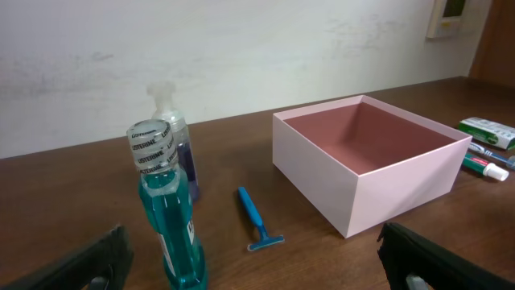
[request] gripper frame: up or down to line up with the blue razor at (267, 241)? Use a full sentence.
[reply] In the end effector's frame, pointing straight at the blue razor at (267, 241) requires the gripper to move down.
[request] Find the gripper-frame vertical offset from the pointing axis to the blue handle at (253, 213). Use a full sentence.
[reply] The up/down offset of the blue handle at (253, 213) from the tool axis, in the gripper's own frame, is 15.1 cm down.
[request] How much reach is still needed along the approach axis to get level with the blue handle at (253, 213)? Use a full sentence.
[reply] The forward distance from the fingertips along the approach axis to the blue handle at (253, 213) is 18.9 cm.
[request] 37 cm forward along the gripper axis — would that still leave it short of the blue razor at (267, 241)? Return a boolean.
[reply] False
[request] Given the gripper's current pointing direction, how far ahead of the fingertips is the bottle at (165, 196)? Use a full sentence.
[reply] The gripper's remaining advance to be level with the bottle at (165, 196) is 8.2 cm.
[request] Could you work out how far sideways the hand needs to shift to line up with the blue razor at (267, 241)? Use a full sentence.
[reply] To be in line with the blue razor at (267, 241), the fingertips should slide 1.1 cm to the right.
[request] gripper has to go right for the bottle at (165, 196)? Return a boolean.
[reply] False
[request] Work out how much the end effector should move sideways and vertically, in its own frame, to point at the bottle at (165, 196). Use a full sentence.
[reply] To line the gripper up with the bottle at (165, 196) in its own frame, it should move 6.7 cm to the left and 4.5 cm down.
